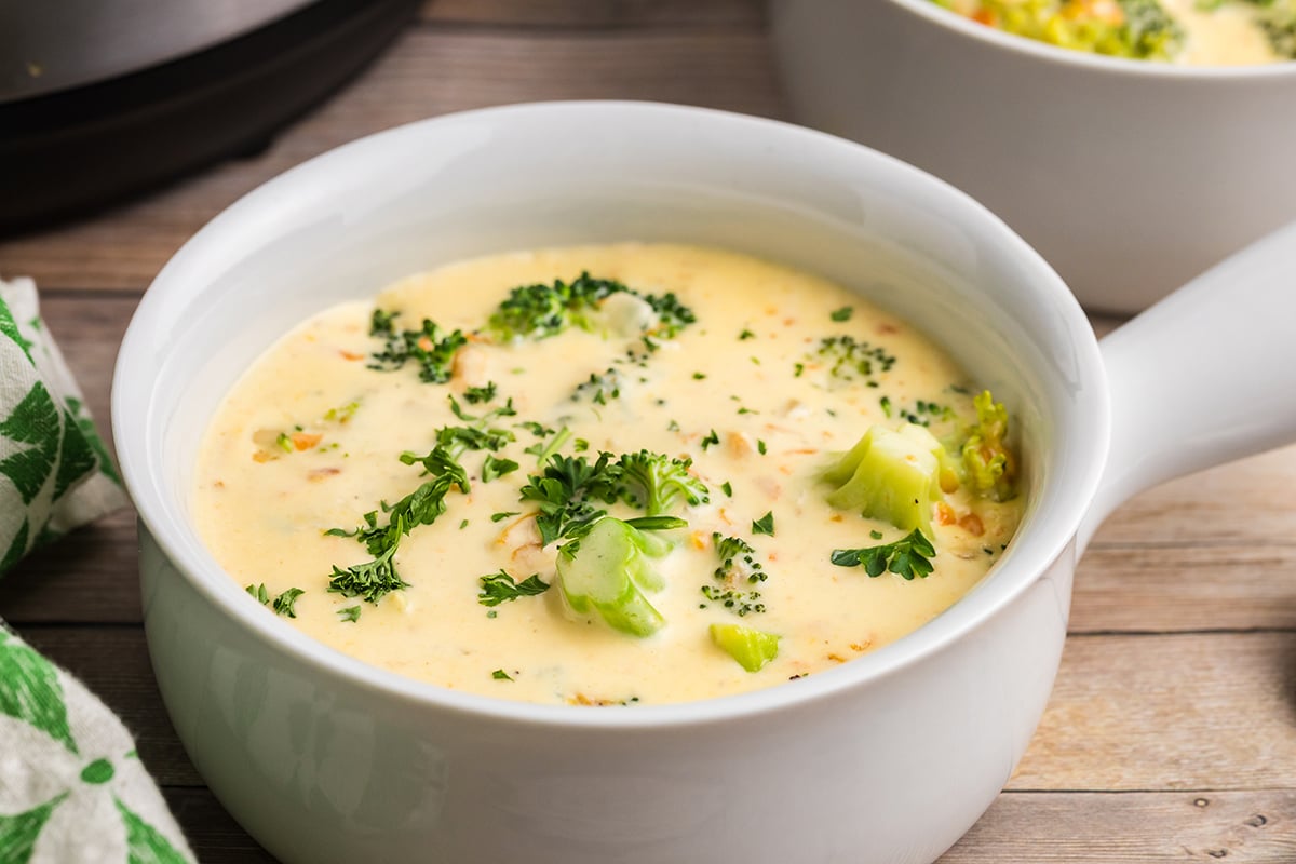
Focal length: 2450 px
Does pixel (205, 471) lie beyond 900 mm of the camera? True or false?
false

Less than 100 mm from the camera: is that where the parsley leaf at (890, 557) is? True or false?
false

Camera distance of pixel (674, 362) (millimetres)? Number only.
375

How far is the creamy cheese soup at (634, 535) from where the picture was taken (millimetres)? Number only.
324

